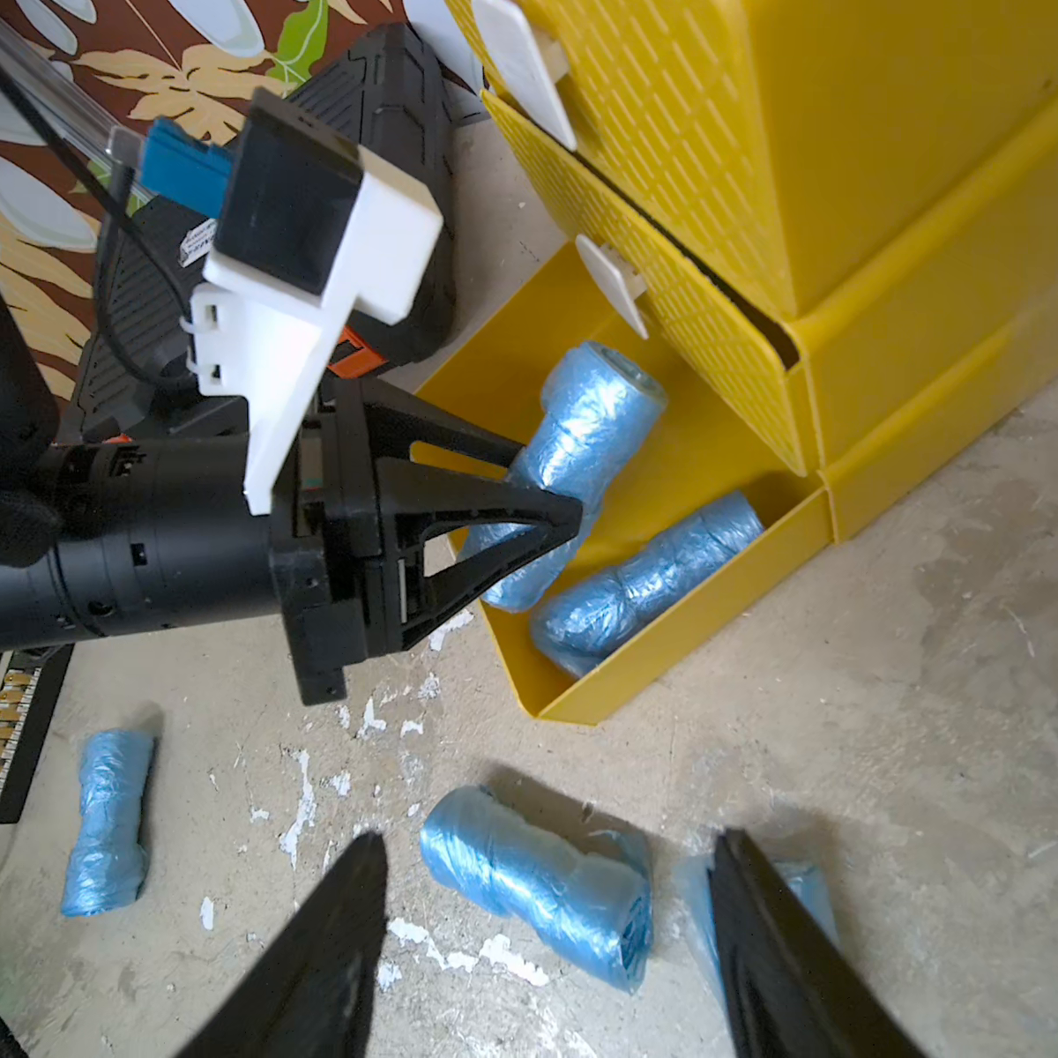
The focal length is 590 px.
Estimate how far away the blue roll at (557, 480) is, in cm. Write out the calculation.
True size: about 3.6 cm
Endpoints: (517, 456), (602, 507)
Size in the image = sqrt((602 - 517)^2 + (507 - 456)^2) = 99 px
Distance = focal length * true size / size in the image = 590 * 3.6 / 99 = 21.5 cm
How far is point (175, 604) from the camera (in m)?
0.176
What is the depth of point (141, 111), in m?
0.655
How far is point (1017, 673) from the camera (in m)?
0.217
